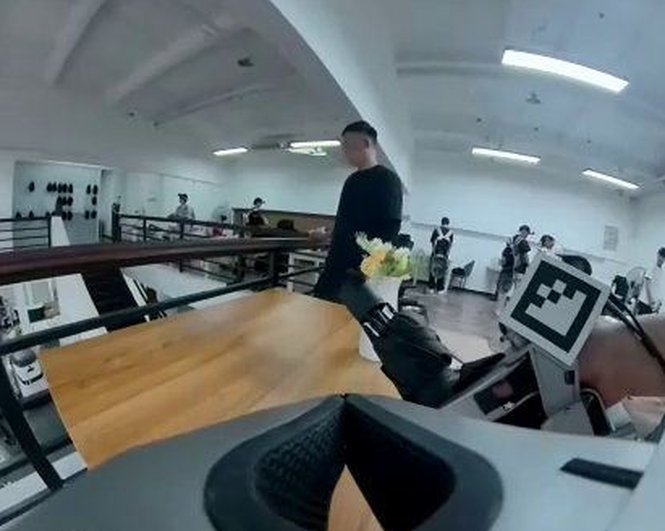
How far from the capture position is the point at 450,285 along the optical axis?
5.750 metres

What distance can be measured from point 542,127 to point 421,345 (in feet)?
18.209

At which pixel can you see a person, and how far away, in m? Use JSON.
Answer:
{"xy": [368, 217], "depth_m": 1.398}

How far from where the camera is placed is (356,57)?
1.828 metres

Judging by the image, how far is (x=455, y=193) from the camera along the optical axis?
529.6 centimetres

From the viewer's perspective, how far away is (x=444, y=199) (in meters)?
5.405

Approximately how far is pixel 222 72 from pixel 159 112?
248.3 centimetres

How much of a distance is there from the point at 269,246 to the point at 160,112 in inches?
233.17

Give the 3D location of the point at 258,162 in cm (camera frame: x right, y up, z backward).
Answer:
(-206.3, 287.4, -640.9)

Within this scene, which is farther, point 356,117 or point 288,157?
point 288,157

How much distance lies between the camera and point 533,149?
3974 millimetres

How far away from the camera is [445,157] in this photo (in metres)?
5.205

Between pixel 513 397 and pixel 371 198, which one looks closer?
pixel 513 397

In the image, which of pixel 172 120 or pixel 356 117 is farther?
pixel 172 120

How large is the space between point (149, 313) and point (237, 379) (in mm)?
507

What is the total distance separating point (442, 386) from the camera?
209mm

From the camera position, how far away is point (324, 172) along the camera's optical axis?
6009mm

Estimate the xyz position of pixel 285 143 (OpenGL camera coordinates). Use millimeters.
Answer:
(-1103, 2889, -5410)
